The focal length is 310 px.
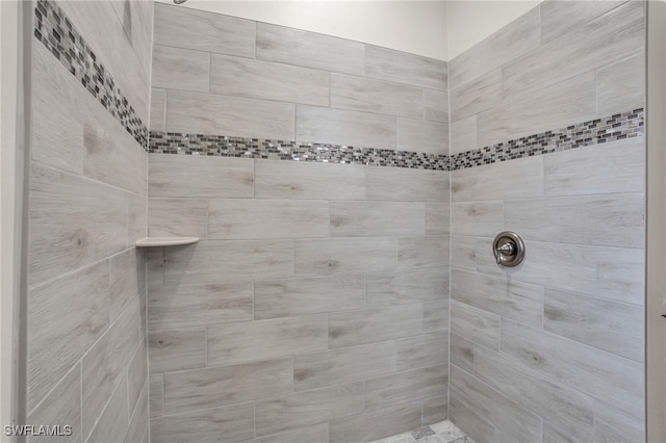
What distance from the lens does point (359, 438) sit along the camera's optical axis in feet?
5.15

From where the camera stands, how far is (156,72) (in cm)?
126

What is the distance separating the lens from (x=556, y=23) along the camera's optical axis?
1215mm

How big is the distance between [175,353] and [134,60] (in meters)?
1.14

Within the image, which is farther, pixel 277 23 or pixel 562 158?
pixel 277 23

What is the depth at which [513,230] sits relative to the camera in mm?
1384

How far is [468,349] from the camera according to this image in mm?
1622

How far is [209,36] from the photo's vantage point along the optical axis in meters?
1.32

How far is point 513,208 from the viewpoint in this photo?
139cm

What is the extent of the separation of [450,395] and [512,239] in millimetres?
996

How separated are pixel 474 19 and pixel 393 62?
460 millimetres

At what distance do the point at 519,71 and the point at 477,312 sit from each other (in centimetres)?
116

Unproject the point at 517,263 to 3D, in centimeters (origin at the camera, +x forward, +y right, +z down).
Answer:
(135, 82, 19)

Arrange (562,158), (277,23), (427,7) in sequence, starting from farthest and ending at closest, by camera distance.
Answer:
(427,7)
(277,23)
(562,158)

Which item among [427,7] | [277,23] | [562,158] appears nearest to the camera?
[562,158]

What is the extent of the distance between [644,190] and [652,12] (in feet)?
1.84

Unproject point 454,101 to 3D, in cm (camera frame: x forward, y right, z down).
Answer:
(172, 68, -68)

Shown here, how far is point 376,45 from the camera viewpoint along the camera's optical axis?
62.9 inches

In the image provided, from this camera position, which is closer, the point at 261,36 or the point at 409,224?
the point at 261,36

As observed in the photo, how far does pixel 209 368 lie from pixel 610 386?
153cm

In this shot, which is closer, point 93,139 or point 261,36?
point 93,139

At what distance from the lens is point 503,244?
1.40 m

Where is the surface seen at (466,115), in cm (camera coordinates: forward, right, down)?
(164, 72, -57)
